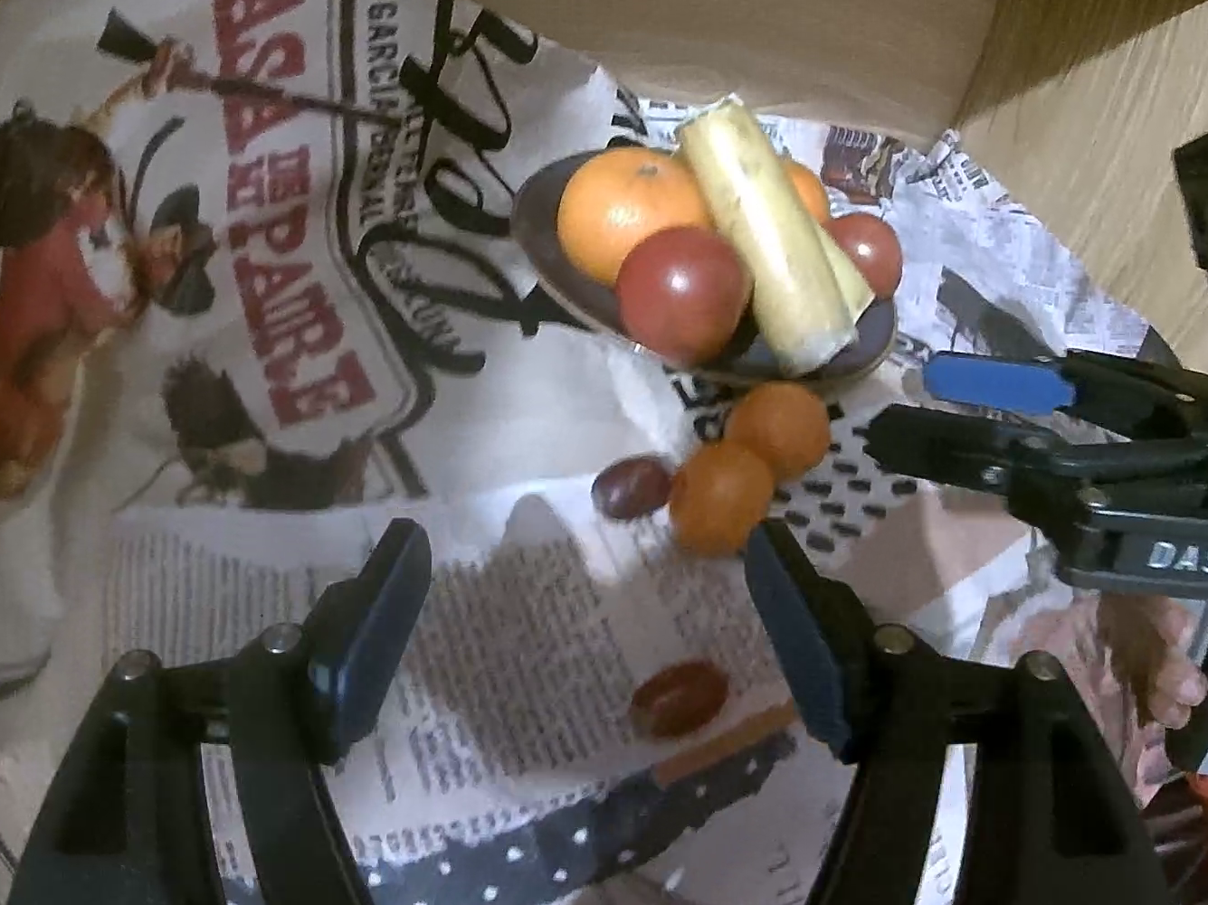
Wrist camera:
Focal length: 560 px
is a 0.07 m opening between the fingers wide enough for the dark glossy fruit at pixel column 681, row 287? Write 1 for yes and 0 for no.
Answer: 1
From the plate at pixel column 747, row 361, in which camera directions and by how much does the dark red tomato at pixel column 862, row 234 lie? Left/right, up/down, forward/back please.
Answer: 0.071 m to the right, then 0.062 m up, then 0.035 m forward
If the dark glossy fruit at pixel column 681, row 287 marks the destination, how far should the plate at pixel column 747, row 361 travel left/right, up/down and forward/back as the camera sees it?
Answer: 0.029 m to the left, then 0.021 m up, then 0.030 m back
